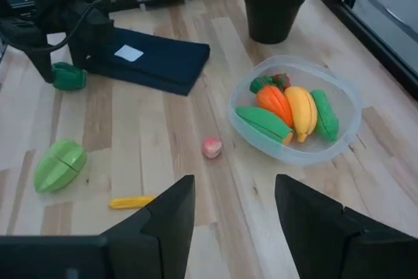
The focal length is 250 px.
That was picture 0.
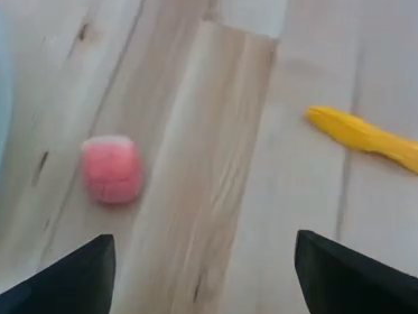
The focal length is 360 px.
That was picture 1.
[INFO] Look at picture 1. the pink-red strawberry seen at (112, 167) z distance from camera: 5.9 in
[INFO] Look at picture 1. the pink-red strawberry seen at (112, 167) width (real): 1.0 in
